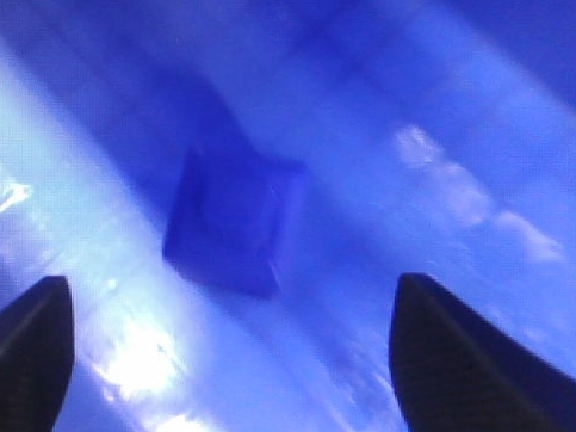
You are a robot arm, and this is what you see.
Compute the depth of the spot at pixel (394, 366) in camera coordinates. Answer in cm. Estimated at 12.1 cm.
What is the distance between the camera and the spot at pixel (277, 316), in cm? 27.9 cm, roughly.
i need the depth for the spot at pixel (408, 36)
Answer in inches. I'd estimate 12.5 in.
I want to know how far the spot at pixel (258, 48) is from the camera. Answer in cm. I'd say 31.4 cm.
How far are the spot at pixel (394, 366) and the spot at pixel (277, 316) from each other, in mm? Looks like 161 mm.
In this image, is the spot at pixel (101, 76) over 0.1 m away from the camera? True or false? True.
